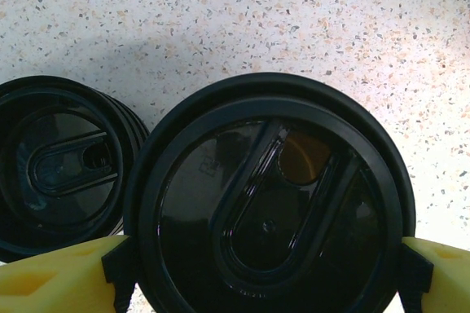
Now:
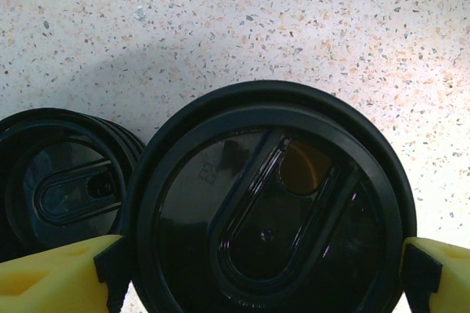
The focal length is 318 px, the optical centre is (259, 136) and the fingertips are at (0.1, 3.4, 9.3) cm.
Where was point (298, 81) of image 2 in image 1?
[294, 60]
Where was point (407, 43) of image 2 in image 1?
[402, 23]
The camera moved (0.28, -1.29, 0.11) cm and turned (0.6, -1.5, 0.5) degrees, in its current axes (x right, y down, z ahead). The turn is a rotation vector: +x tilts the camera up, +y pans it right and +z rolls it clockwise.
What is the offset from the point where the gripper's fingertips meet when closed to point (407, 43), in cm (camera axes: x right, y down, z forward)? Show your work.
Match in image 1: (402, 23)
Lens distortion: small
Without the rotation = (402, 23) rotated by (-0.6, 1.5, -0.5) degrees = (411, 24)
Parallax in y = 24 − 43 = -19 px
Pixels from centre = 24 − 136 = -112 px
Depth = (focal length × move down − pixels from centre × move ahead) / parallax = (318 × (-1.29) − (-112) × 0.11) / (-19) = (-410.22 − (-12.32)) / (-19) = -397.9 / (-19) = 20.9 cm
Right of the camera ≈ 9.9 cm
Down from the camera ≈ -6.2 cm
From the fingertips = (right, down, depth) − fingertips = (9.9, -6.2, 20.9) − (0.1, 3.4, 9.3) = (9.8, -9.6, 11.6) cm
Between the fingers? no
